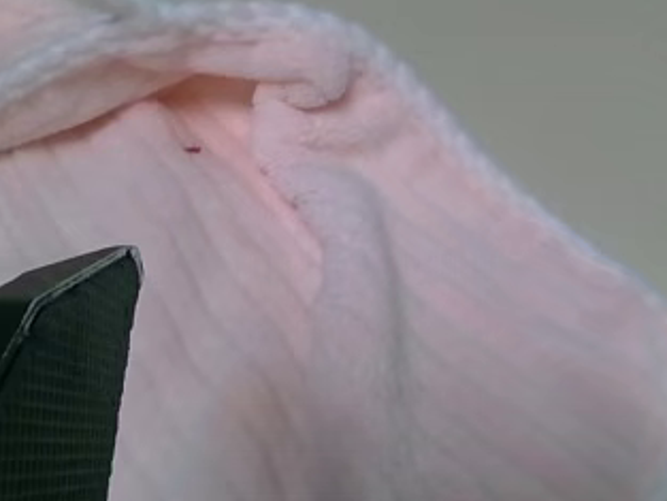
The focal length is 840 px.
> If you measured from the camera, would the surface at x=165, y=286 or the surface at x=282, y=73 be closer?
the surface at x=165, y=286
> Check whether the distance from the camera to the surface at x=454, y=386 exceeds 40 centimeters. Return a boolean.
false
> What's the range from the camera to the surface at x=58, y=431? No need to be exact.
about 8 centimeters
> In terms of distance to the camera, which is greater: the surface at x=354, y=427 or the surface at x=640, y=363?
the surface at x=640, y=363
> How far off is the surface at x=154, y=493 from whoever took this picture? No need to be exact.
about 18 centimeters
